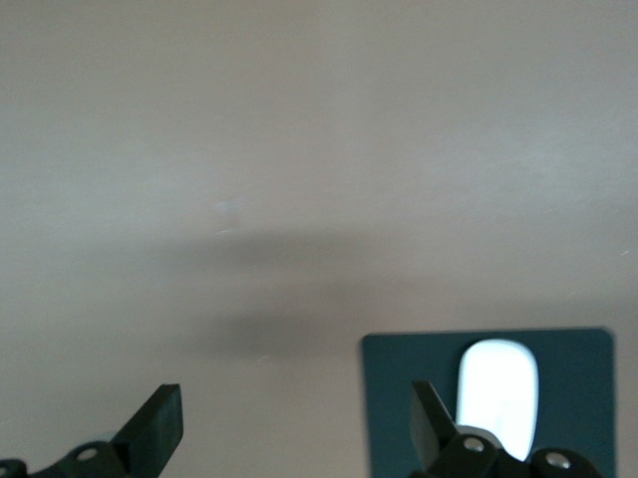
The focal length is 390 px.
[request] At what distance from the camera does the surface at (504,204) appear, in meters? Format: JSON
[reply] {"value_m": 0.313}
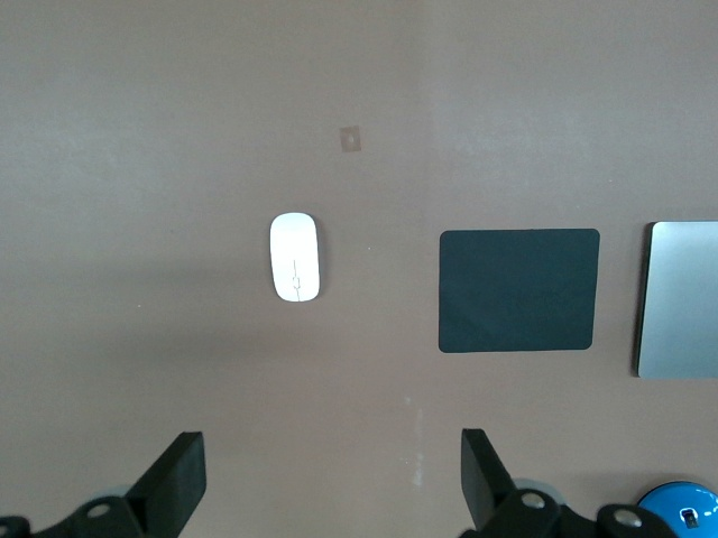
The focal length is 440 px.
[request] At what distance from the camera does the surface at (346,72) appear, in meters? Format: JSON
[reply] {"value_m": 0.520}
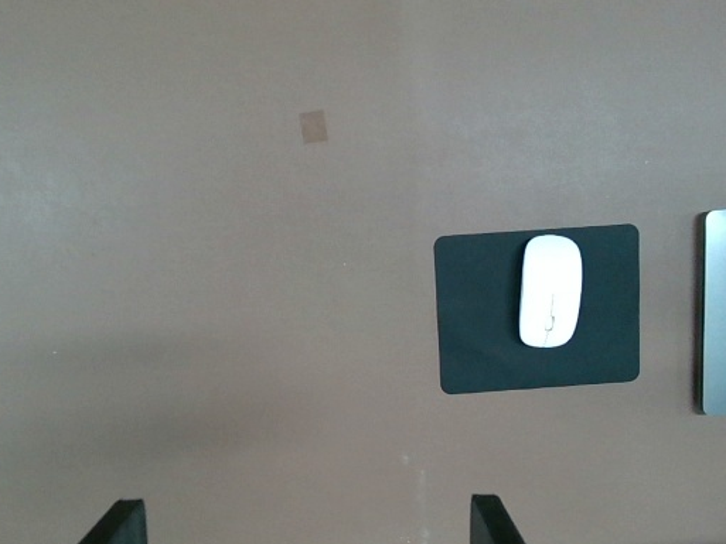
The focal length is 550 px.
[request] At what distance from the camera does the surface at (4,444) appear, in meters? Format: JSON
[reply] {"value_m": 0.547}
